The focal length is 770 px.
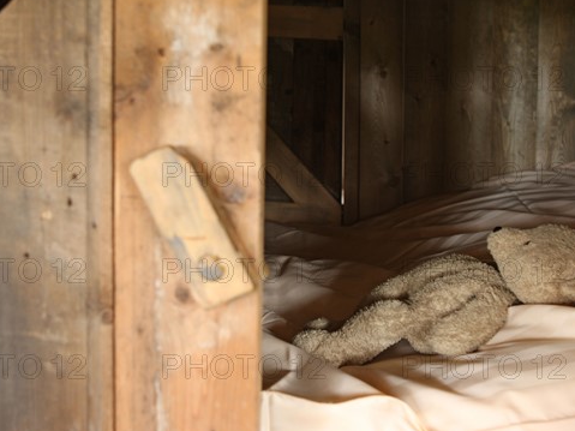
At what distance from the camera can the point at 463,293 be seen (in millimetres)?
1873

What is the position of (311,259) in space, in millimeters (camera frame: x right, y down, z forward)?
(95, 176, 3036)

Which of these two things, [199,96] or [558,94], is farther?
[558,94]

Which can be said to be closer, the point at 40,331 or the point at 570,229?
the point at 40,331

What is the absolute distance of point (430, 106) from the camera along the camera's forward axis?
406 cm

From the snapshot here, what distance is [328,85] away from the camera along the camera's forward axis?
417 centimetres

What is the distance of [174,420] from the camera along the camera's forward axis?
1.33 metres

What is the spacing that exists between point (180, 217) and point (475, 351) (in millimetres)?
858

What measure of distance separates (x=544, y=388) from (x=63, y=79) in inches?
42.6

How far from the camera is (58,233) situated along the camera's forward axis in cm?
131

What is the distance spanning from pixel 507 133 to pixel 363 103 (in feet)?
2.50

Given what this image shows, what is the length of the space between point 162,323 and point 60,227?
0.24 metres

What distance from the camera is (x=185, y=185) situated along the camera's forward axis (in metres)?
1.25

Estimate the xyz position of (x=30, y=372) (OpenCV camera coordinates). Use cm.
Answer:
(-45, 27, 133)

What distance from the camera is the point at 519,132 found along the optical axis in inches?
156

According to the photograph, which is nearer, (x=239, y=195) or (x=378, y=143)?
(x=239, y=195)

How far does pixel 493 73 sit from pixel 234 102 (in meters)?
2.99

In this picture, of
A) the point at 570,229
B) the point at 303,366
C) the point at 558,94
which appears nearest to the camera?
the point at 303,366

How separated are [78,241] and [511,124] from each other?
10.2ft

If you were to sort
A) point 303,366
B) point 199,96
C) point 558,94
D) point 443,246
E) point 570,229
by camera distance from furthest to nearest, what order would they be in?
point 558,94, point 443,246, point 570,229, point 303,366, point 199,96

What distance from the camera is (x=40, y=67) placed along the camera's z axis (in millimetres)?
1282

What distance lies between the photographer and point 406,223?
3.53 m

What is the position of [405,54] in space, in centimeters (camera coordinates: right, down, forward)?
(62, -85, 405)
